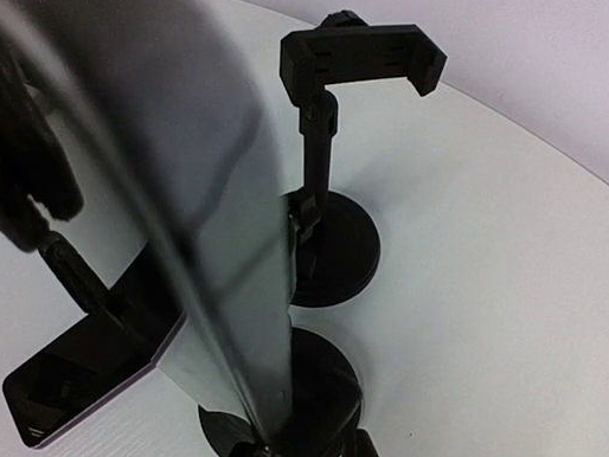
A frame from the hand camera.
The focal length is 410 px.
Q: Estimate how far from the lens the spot at pixel (607, 7) is. [cm] No need to be exact. Leave out the unit.
A: 32
Q: Give me the range from the camera to the spot at pixel (281, 4). [cm] No need to be exact. Leave out the unit.
A: 66
Q: What's the depth to the spot at pixel (519, 284) in cm? No need to be exact. Leave out the unit.
A: 33
Q: What's the depth to the spot at pixel (547, 212) in cm? No need to be exact. Leave out the unit.
A: 38
Q: How far back from the lens is the spot at pixel (350, 311) in cm? No need to be exact. Leave out the unit.
A: 31
